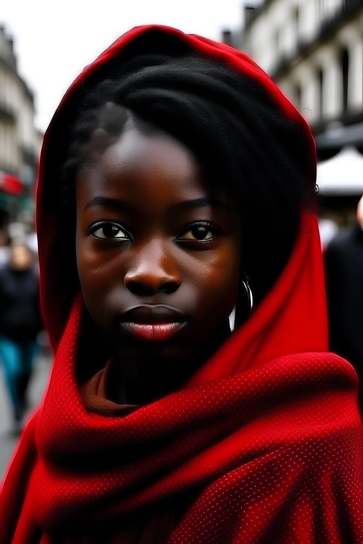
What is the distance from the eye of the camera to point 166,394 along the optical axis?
1012mm

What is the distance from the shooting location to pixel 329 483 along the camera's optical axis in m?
0.90

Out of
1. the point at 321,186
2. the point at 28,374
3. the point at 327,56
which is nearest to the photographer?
the point at 321,186

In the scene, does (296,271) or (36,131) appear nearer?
(296,271)

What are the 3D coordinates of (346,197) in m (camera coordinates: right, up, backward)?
(2.16, 0.97, -7.66)

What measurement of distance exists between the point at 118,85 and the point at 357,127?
11.5m

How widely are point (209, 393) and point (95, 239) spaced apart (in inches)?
12.2

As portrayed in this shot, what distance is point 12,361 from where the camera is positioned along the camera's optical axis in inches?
211

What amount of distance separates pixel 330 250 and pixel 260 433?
4.80 ft

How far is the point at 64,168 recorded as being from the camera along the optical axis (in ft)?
3.51

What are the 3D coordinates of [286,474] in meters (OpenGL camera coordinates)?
(0.16, -0.31, -0.89)

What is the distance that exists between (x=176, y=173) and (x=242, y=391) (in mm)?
356

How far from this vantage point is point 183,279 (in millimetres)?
910

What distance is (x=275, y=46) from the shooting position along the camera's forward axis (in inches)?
1077

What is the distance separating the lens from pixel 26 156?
1674 inches

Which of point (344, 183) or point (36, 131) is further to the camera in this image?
point (36, 131)

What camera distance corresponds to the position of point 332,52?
20.1m

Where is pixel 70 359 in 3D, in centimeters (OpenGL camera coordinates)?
(-21, -16, -110)

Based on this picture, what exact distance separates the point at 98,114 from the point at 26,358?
4.72m

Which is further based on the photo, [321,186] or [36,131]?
[36,131]

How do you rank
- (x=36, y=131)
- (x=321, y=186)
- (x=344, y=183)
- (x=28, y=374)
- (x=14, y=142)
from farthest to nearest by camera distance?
(x=36, y=131), (x=14, y=142), (x=344, y=183), (x=28, y=374), (x=321, y=186)

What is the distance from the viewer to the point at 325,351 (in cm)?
102

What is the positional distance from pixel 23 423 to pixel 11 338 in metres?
0.77
